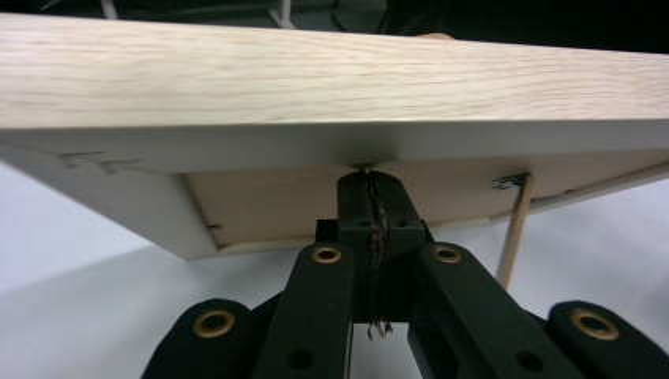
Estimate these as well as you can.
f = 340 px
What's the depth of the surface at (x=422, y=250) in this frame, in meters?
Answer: 0.074 m.
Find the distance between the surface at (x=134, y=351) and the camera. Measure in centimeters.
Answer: 19.1 cm.
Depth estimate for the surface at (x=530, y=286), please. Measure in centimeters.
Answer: 26.4 cm.
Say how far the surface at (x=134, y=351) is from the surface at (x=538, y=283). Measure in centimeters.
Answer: 28.4 cm.
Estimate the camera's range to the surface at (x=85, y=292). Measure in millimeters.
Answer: 205 mm.
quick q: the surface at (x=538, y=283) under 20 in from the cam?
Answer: Yes.
